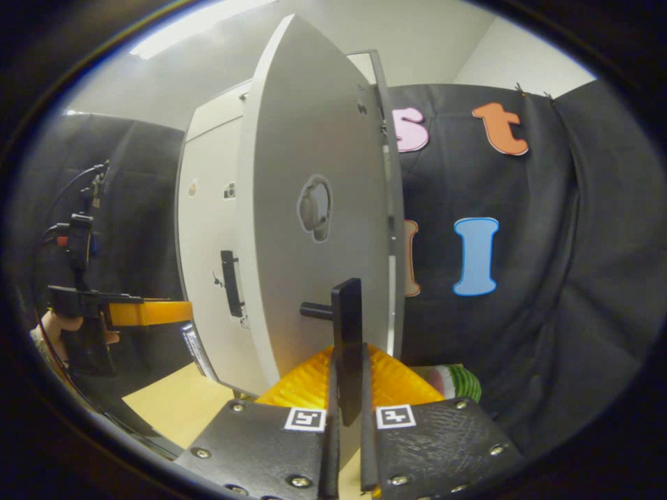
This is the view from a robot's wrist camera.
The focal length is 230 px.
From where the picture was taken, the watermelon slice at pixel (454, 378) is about 27.5 centimeters away.
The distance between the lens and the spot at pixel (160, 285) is 49.1 centimeters.
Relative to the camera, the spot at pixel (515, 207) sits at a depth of 33.0 centimeters.
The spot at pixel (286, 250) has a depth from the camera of 12.3 centimeters.
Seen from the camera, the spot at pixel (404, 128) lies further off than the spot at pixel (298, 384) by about 36.0 centimeters.
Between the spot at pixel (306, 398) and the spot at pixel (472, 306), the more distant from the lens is the spot at pixel (472, 306).
